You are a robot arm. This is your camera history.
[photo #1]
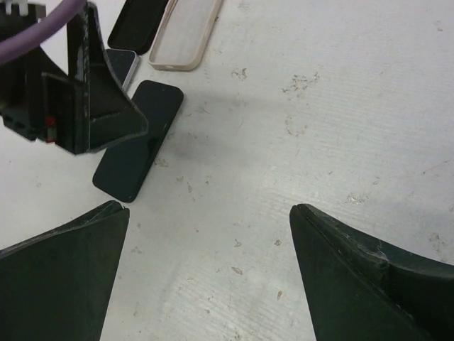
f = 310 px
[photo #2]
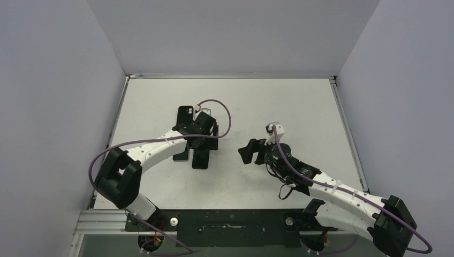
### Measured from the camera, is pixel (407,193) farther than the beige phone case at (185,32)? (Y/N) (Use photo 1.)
N

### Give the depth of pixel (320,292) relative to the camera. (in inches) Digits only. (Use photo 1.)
4.4

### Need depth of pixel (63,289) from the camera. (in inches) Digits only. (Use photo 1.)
3.4

